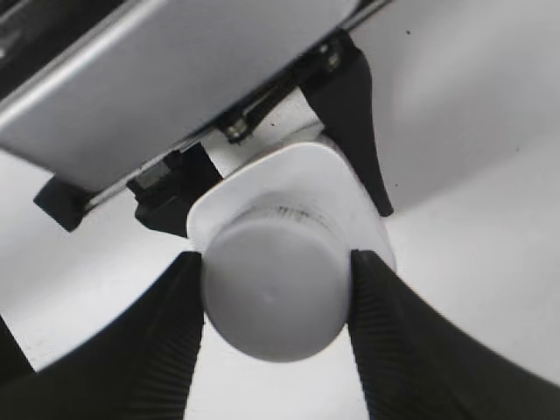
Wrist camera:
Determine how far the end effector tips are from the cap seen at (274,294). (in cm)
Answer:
2.3 cm
